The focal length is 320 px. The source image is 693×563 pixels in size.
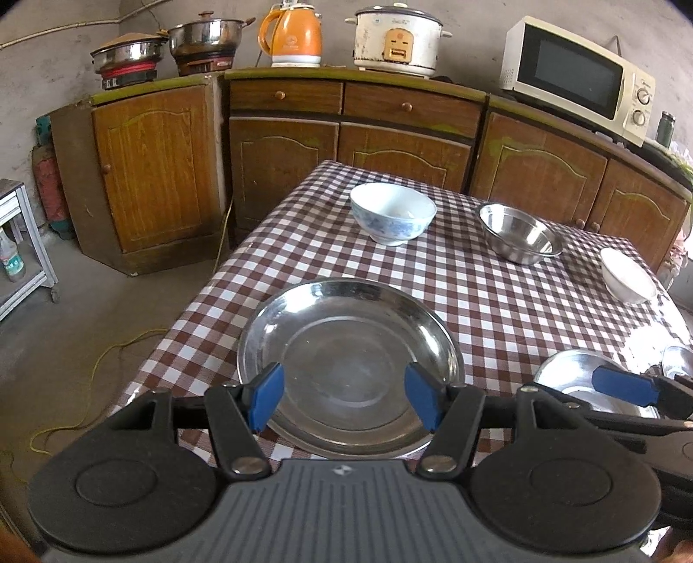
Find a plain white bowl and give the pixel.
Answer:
(628, 277)

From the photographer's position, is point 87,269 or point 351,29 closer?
point 351,29

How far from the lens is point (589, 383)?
11.65 inches

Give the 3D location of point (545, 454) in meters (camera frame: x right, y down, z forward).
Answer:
(0.044, 0.036, 0.055)

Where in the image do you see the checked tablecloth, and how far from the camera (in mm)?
(477, 295), 414 mm

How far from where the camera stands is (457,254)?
1.585ft

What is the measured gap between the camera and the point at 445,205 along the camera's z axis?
2.024 ft

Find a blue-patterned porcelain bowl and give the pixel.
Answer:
[392,212]

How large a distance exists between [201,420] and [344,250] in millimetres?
391

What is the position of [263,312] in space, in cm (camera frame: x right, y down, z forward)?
(-8.2, 1.8, 31.6)

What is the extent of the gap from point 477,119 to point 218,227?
92.4 centimetres

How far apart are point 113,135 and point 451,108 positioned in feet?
3.220

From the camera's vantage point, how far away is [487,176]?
0.776 metres

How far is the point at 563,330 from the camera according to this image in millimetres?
372

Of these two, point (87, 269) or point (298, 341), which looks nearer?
point (298, 341)

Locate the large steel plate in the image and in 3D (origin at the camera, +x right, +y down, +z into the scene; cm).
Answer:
(351, 368), at (0.6, 7.3, 30.9)

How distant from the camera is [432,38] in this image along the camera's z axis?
0.710m

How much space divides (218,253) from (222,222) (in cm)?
12.2

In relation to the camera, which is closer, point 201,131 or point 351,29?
point 201,131

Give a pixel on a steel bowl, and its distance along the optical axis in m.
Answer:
(520, 234), 0.527 m

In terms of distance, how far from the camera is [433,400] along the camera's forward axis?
10.3 centimetres

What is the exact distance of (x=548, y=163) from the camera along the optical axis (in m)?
0.689
